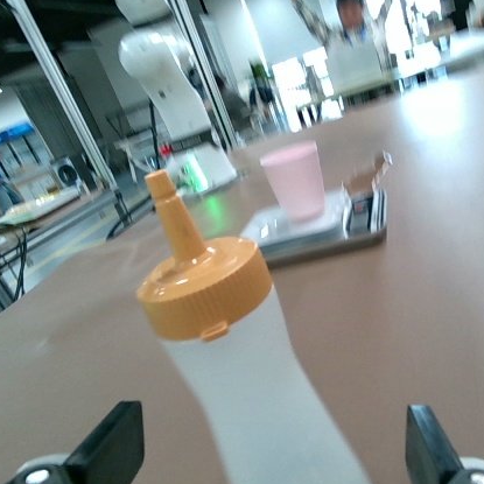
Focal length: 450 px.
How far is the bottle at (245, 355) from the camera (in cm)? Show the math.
Actual size ~ 4.4 cm
Opposite edges: (188, 383), (287, 336)
Apparent size = sqrt((287 - 188)**2 + (383 - 336)**2) = 110 px
Distance from the camera = focal length * actual size / apparent size = 450 * 4.4 / 110 = 18.0 cm
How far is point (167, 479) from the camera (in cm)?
30.1
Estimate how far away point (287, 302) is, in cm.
47.7
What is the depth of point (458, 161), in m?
0.729
